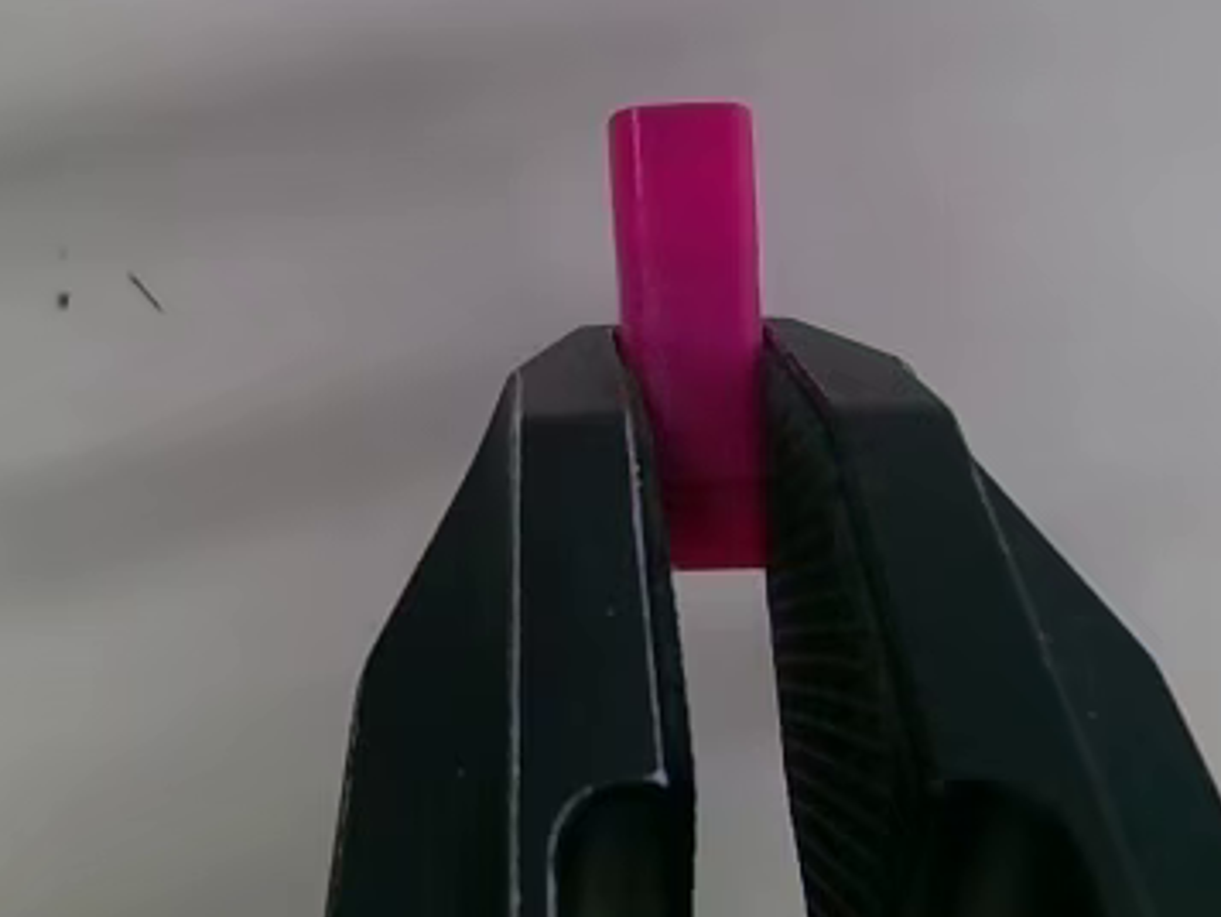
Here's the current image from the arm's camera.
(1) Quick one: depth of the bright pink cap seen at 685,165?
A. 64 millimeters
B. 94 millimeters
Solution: B
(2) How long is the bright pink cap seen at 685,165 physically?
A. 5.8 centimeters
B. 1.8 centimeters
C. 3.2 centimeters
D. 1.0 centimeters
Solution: C
